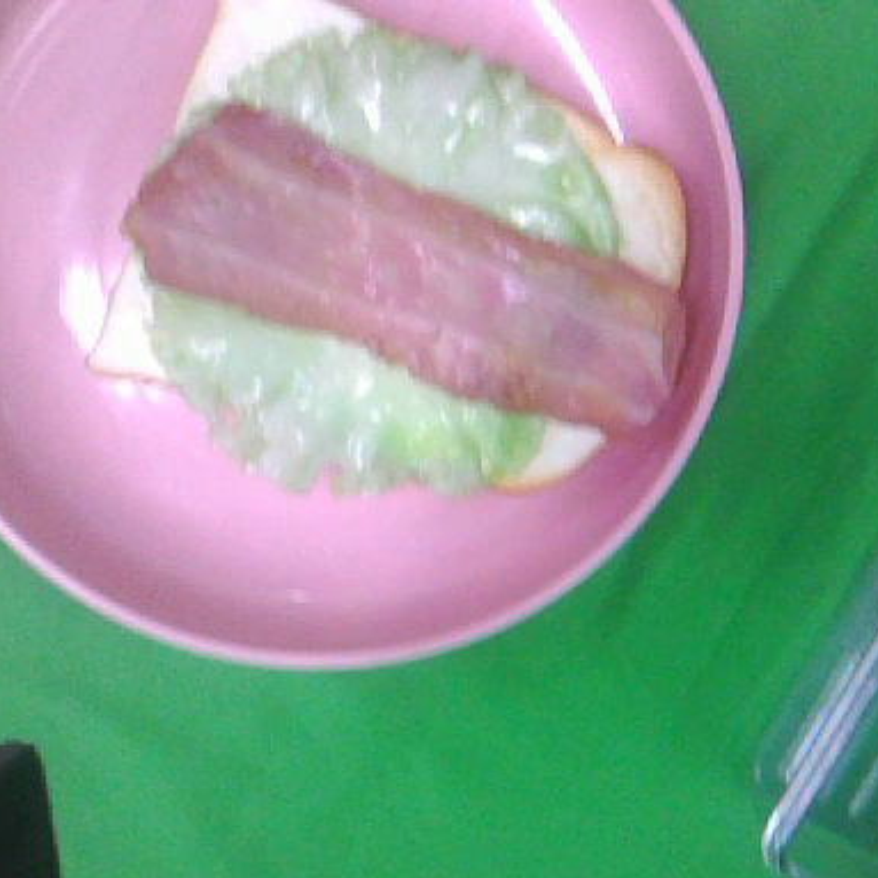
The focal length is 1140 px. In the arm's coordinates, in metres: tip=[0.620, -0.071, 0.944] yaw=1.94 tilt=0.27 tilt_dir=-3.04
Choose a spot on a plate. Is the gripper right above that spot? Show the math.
Plate: pixel (28, 120)
Where the gripper would land: (402, 556)
Offset right in the image ~ -0.092 m
Offset up in the image ~ 0.109 m
Image right, in the arm's axes = (cos(yaw), sin(yaw)) = (cos(1.94), sin(1.94)) = (-0.361, 0.933)
Image up, in the arm's axes = (-sin(yaw), cos(yaw)) = (-0.933, -0.361)
Move = offset right * image right + offset up * image up = -0.092 * (-0.361, 0.933) + 0.109 * (-0.933, -0.361) = (-0.068, -0.125) m
Target = tip + move = (0.620, -0.071) + (-0.068, -0.125) = (0.552, -0.196) m
Distance to move = sqrt((-0.068)**2 + (-0.125)**2) = 0.142 m
Lined up (within 0.02 m)? 0.142 >= 0.02, so no
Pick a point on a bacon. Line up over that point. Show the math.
Bacon: pixel (264, 218)
Where the gripper would land: (402, 556)
Offset right in the image ~ -0.033 m
Offset up in the image ~ 0.084 m
Image right, in the arm's axes = (cos(yaw), sin(yaw)) = (cos(1.94), sin(1.94)) = (-0.361, 0.933)
Image up, in the arm's axes = (-sin(yaw), cos(yaw)) = (-0.933, -0.361)
Move = offset right * image right + offset up * image up = -0.033 * (-0.361, 0.933) + 0.084 * (-0.933, -0.361) = (-0.066, -0.061) m
Target = tip + move = (0.620, -0.071) + (-0.066, -0.061) = (0.554, -0.132) m
Distance to move = sqrt((-0.066)**2 + (-0.061)**2) = 0.090 m
Lined up before the move (within 0.02 m)? 0.090 >= 0.02, so no
